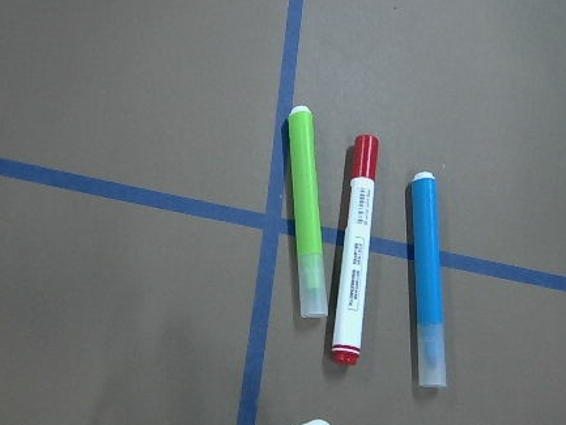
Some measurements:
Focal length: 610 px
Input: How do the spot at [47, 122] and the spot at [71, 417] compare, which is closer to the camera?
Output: Pretty sure it's the spot at [71, 417].
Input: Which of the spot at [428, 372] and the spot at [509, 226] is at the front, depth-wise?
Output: Looks like the spot at [428, 372].
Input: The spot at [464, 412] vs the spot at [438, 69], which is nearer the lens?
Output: The spot at [464, 412] is in front.
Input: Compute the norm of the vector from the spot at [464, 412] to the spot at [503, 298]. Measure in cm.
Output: About 7.8 cm.
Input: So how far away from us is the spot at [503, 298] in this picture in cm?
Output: That's 38.5 cm.
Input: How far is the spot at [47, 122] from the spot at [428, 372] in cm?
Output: 26.1 cm
